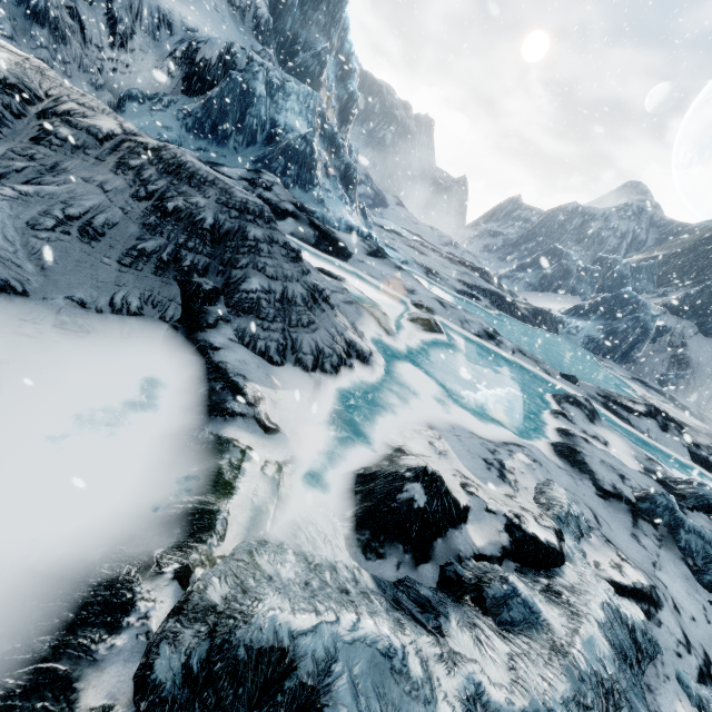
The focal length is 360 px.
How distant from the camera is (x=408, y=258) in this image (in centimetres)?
2080

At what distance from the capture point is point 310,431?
13.0 feet

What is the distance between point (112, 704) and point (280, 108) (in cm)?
2105

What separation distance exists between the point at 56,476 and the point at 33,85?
673 centimetres

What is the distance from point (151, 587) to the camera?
1850mm

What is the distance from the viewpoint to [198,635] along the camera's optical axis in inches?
65.9

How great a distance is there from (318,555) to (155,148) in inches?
251

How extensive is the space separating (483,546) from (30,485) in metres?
3.49

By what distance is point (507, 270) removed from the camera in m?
45.8

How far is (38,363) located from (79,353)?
0.33m

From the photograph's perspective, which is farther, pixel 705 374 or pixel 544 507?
pixel 705 374

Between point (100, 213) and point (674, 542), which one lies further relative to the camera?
point (674, 542)

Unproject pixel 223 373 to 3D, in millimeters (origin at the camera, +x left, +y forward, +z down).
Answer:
(1397, 3740, 181)

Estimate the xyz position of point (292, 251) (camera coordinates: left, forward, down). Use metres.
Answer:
(1.04, 5.80, -1.69)

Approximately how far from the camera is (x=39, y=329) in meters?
3.23

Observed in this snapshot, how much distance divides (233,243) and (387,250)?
15701 mm

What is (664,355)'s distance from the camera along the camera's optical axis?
100ft

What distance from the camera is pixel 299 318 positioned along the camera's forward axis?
16.9 ft

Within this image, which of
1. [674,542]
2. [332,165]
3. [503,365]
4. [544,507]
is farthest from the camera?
[332,165]

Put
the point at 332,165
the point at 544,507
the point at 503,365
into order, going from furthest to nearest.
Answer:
the point at 332,165 > the point at 503,365 > the point at 544,507

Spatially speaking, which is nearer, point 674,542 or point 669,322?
point 674,542

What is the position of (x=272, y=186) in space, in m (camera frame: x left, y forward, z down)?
(2.98, 12.63, -6.02)

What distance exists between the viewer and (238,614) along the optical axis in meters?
1.74
